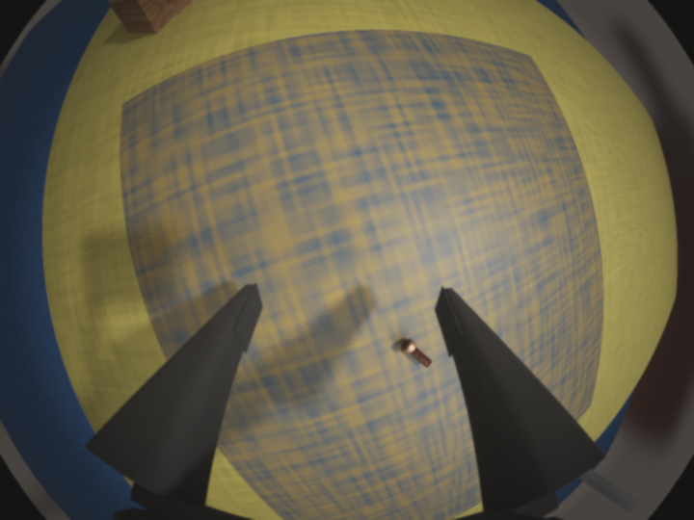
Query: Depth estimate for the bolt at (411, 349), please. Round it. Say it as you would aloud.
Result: eleven centimetres
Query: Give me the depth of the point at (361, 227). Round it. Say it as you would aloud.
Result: twelve centimetres
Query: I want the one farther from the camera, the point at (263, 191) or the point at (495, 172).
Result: the point at (495, 172)
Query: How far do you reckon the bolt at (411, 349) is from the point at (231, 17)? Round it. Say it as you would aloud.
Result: twenty-four centimetres
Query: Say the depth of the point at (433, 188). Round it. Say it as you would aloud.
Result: twelve centimetres
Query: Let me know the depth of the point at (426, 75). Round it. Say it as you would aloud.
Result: twelve centimetres
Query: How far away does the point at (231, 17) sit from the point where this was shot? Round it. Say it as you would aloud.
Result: ten centimetres
